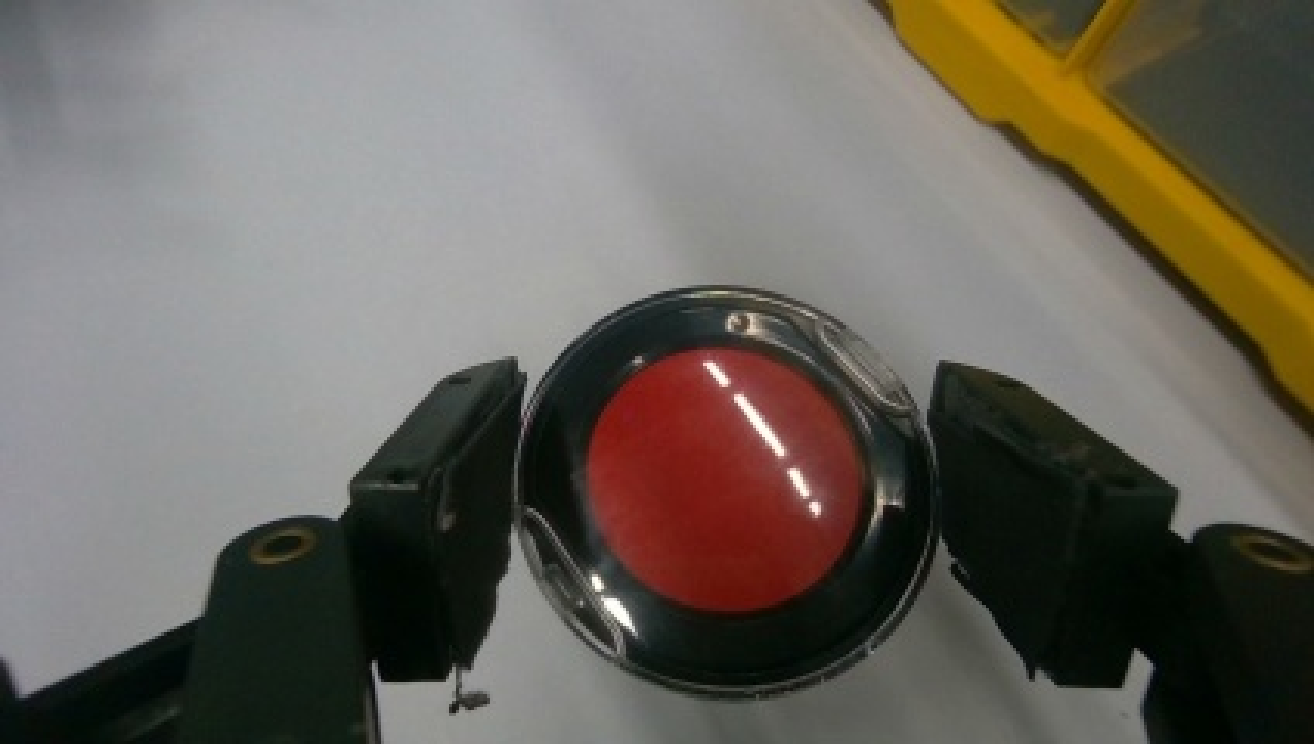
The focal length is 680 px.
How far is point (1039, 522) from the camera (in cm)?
7.1
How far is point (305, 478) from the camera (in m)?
0.178
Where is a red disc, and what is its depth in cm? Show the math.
Position in the image: (723, 451)
Edge pixels: (587, 478), (859, 478)
Size in the image = 859 − 587 = 272 px
True size ≈ 3.3 cm
Distance = focal length × true size ÷ size in the image = 680 × 3.3 ÷ 272 = 8.2 cm
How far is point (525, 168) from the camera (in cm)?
22.3
